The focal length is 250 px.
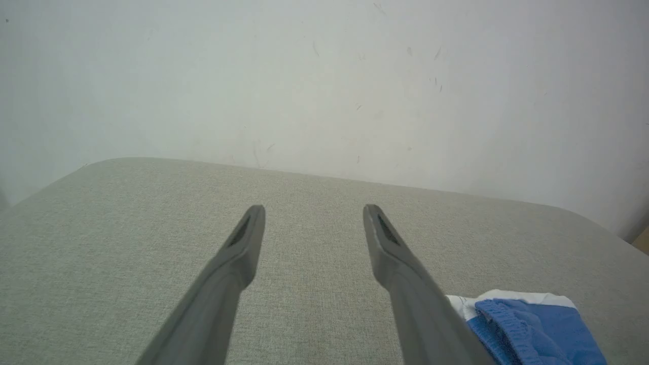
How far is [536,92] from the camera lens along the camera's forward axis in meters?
0.588

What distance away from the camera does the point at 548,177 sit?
0.705 metres

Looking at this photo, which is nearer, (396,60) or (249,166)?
(396,60)

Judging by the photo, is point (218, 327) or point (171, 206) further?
point (171, 206)

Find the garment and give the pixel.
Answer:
(532, 330)

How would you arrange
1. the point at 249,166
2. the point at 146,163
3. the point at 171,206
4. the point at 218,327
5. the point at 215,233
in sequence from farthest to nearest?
the point at 249,166 > the point at 146,163 > the point at 171,206 > the point at 215,233 > the point at 218,327

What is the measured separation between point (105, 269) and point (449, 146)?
27.45 inches

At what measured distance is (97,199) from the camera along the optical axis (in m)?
0.327

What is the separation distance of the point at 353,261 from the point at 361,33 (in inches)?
18.22

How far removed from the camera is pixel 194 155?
0.631 meters

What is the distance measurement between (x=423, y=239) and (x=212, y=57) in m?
0.537

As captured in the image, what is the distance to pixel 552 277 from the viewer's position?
302 millimetres

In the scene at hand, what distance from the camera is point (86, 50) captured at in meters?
0.509

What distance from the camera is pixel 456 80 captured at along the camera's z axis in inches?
22.47

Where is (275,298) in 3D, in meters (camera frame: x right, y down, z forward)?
(-0.043, 0.111, 0.226)

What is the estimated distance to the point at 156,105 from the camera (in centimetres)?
57.1

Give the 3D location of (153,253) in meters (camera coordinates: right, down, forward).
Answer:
(-0.173, 0.080, 0.253)

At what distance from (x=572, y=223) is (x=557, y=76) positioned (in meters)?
0.353
